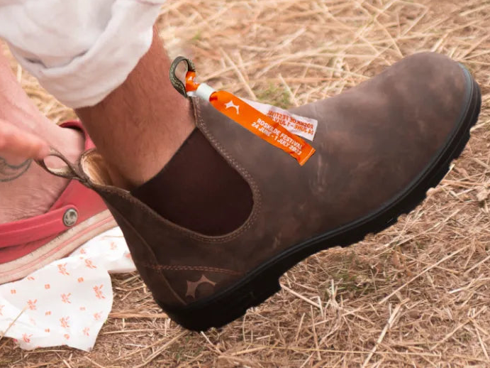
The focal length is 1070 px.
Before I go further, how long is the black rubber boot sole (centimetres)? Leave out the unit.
27.7
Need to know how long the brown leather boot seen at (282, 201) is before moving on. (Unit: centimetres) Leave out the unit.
28.2
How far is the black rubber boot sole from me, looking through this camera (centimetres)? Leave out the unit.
80.8
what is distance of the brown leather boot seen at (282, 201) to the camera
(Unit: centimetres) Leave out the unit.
78.3
